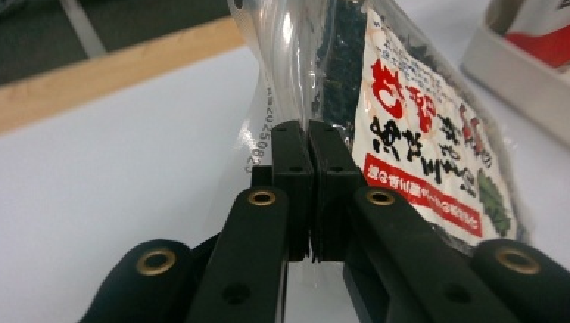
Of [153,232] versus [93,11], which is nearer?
[153,232]

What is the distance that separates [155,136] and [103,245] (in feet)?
0.29

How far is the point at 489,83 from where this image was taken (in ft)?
1.04

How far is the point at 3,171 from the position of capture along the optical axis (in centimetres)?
21.4

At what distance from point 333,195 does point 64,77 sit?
0.31 metres

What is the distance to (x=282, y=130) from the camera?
0.371 feet

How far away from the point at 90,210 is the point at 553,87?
0.37 metres

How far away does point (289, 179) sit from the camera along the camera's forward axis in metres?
0.08

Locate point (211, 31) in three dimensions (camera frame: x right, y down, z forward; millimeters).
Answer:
(-81, -143, 349)

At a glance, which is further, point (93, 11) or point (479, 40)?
point (93, 11)

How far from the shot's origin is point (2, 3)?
4.458ft

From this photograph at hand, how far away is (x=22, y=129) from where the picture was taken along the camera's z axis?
235mm

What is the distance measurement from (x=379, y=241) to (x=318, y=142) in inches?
1.78

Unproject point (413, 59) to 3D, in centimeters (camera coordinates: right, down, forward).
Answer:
(6.9, -5.5, 17.3)

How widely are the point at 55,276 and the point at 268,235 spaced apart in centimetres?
18.2

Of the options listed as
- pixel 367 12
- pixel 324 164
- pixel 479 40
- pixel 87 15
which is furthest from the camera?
pixel 87 15

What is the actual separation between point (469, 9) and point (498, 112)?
194 mm

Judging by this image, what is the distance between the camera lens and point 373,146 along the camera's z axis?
0.12m

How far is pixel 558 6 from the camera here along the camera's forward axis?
0.26m

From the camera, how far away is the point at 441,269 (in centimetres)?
5.6

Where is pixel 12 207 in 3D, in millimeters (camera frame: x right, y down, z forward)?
(-176, 29, 201)

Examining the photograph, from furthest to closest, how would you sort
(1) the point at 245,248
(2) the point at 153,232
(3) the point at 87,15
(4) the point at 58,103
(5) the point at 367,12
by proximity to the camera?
(3) the point at 87,15 > (4) the point at 58,103 > (2) the point at 153,232 > (5) the point at 367,12 > (1) the point at 245,248
